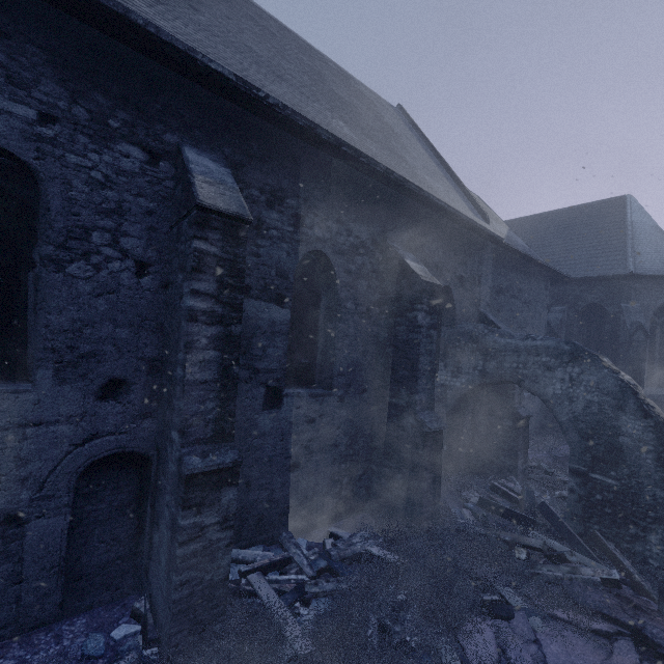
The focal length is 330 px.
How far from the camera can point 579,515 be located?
6.36 meters

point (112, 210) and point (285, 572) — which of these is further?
point (285, 572)

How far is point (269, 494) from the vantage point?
573cm

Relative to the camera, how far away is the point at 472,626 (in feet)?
13.3

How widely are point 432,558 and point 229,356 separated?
4390 millimetres

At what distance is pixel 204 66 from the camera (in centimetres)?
432

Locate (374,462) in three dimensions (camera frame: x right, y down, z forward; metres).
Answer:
(0.90, 2.79, 7.11)

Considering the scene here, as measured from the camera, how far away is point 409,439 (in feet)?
21.2

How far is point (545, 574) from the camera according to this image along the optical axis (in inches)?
203

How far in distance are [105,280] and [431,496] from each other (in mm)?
6422

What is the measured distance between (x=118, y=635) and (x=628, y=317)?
59.3 ft

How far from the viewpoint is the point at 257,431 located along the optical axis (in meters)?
5.57

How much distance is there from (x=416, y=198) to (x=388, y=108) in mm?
7141

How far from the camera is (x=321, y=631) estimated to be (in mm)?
3984

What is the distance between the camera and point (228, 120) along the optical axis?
5133 millimetres

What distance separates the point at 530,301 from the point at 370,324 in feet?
30.9

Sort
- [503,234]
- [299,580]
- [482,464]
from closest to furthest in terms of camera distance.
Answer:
[299,580], [482,464], [503,234]

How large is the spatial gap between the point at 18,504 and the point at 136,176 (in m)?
4.16

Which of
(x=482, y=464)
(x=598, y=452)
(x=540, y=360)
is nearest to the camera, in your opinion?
(x=598, y=452)

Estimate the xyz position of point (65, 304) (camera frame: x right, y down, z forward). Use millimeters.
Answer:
(-3175, -328, 3961)

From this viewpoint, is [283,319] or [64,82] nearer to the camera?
[64,82]

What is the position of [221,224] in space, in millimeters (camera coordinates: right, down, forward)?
(-1308, -1272, 3932)

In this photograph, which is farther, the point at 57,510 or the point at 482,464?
the point at 482,464
